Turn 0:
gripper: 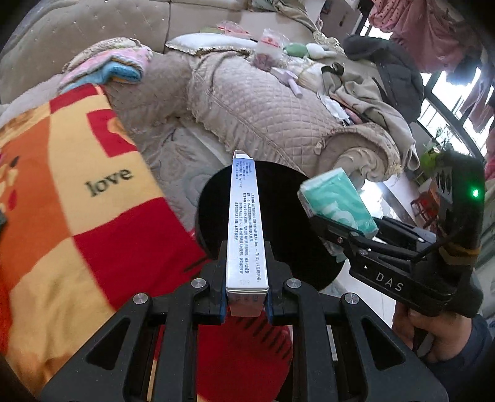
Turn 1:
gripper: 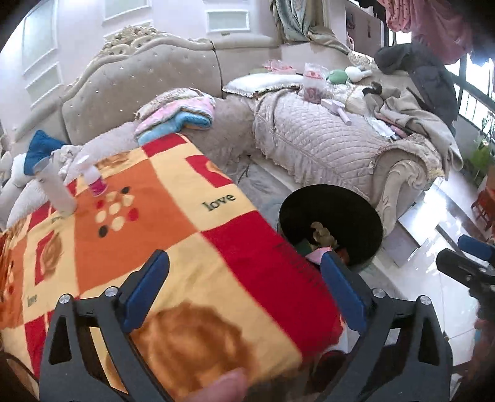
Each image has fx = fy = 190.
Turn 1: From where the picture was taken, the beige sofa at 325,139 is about 77.7cm away.
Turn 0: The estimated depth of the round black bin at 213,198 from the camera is 24.0cm.
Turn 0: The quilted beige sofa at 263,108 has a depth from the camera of 69.4cm.
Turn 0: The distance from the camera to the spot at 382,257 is 9.8cm.
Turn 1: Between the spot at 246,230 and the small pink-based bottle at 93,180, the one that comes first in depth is the spot at 246,230.
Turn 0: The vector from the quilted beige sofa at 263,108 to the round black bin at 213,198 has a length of 59.6cm.
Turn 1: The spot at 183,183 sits 38.6cm from the camera.
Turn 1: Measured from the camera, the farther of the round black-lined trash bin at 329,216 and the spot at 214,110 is the spot at 214,110.
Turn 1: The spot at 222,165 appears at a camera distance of 127.9cm.
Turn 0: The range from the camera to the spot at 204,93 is 90.1cm.
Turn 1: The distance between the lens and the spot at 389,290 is 58.9cm.
